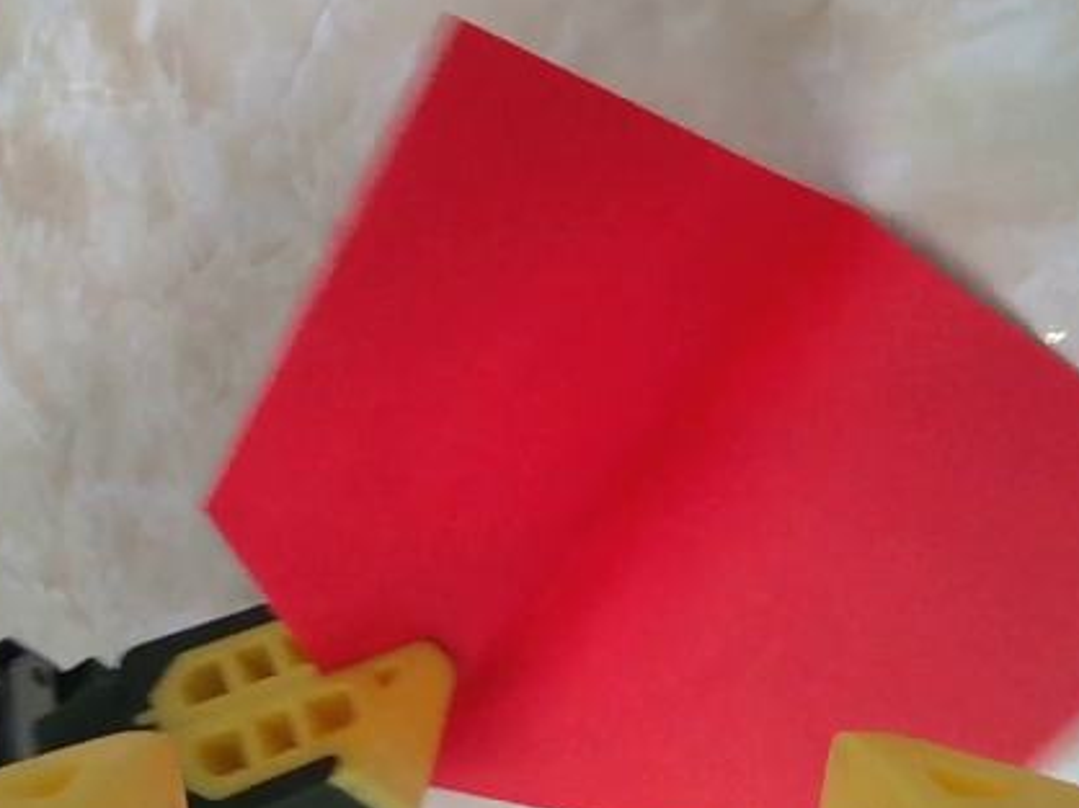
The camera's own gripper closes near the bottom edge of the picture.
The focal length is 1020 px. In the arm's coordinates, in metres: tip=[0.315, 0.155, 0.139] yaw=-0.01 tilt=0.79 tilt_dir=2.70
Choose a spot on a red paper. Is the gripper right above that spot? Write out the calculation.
Red paper: pixel (695, 595)
Spot straight below the gripper: (962, 514)
Error right in the image ~ -0.046 m
Error up in the image ~ -0.022 m
Image right, in the arm's axes = (cos(yaw), sin(yaw)) = (cos(-0.01), sin(-0.01)) = (1.000, -0.010)
Image up, in the arm's axes = (-sin(yaw), cos(yaw)) = (0.010, 1.000)
Move = error right * image right + error up * image up = -0.046 * (1.000, -0.010) + (-0.022) * (0.010, 1.000) = (-0.046, -0.022) m
New position = tip + move = (0.315, 0.155) + (-0.046, -0.022) = (0.269, 0.133) m
Length of the move = sqrt((-0.046)**2 + (-0.022)**2) = 0.051 m
Lined up (within 0.02 m)? 0.051 >= 0.02, so no
